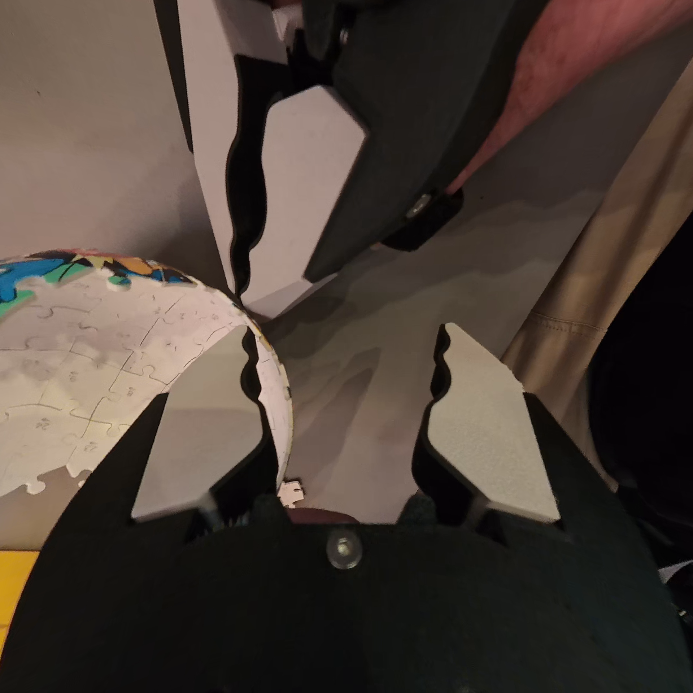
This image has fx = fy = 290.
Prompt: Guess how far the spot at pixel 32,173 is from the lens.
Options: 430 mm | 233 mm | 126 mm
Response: 126 mm

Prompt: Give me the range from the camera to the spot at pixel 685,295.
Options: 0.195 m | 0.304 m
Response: 0.195 m

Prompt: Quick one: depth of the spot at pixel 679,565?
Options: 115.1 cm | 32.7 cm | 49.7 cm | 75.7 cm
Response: 32.7 cm

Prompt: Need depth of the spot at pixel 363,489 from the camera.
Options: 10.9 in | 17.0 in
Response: 10.9 in

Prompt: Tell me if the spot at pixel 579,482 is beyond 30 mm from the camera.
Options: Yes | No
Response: Yes

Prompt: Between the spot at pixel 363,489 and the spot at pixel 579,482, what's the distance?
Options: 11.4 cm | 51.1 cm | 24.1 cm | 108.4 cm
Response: 24.1 cm

